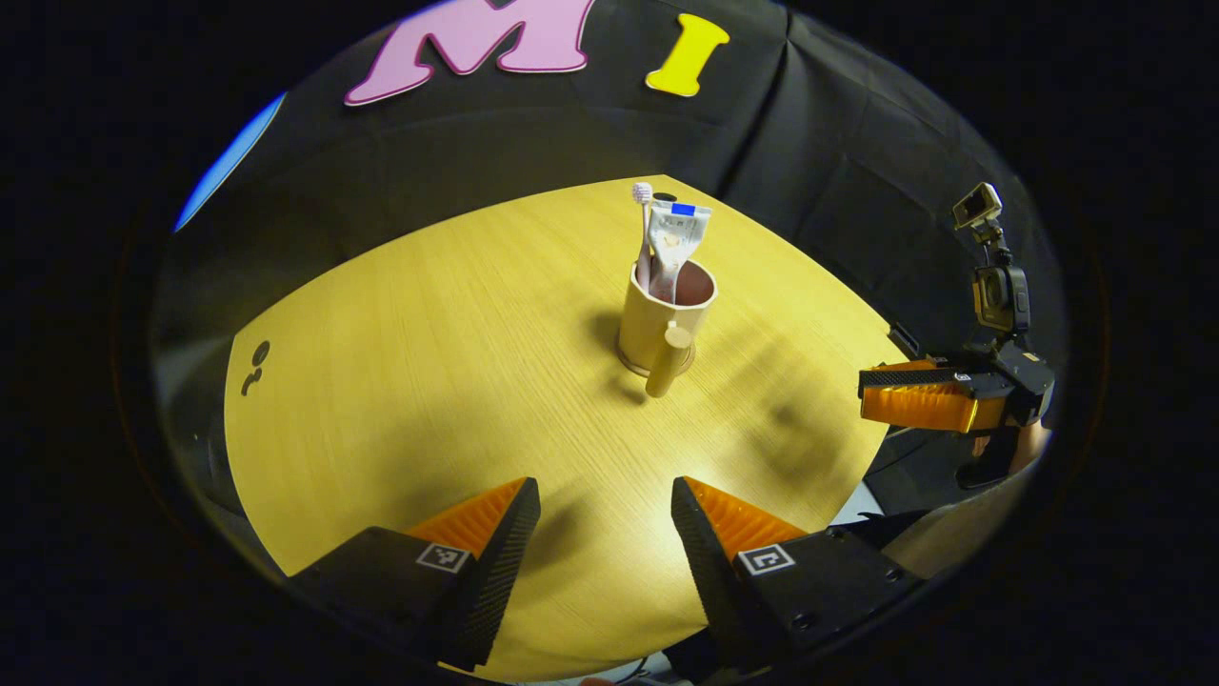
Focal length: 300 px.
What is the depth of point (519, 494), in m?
0.12
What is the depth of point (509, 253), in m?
0.42
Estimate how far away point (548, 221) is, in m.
0.48
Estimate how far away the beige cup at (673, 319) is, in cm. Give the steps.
True span ≈ 6.9 cm
Edges: (623, 309), (701, 325)
Span in pixels = √((701 − 623)² + (325 − 309)²) = 80 px
Depth = focal length × true span / span in pixels = 300 × 6.9 / 80 = 25.9 cm
